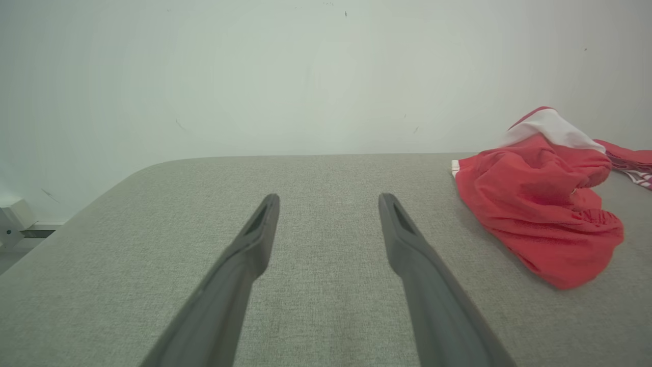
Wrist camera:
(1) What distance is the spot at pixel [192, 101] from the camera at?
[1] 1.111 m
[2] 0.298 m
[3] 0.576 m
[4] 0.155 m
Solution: [3] 0.576 m
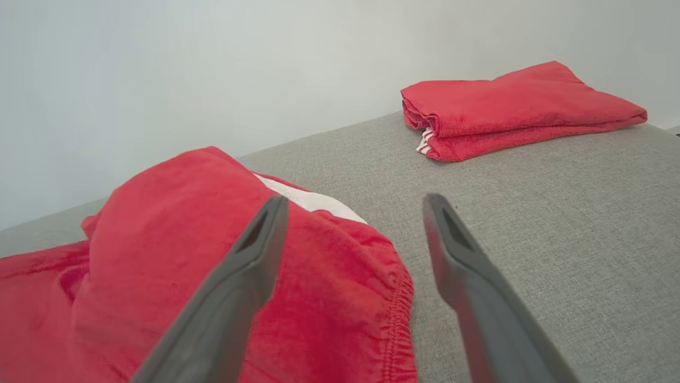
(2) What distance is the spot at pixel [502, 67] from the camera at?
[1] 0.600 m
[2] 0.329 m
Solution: [1] 0.600 m
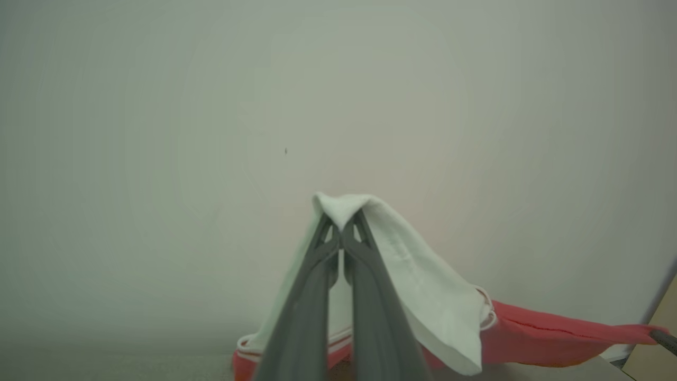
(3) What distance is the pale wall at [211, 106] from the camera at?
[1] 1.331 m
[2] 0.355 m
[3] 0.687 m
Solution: [2] 0.355 m
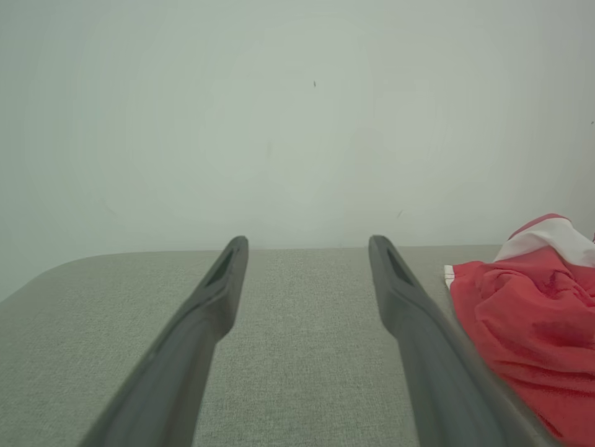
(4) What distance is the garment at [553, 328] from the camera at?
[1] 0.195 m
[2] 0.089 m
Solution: [1] 0.195 m
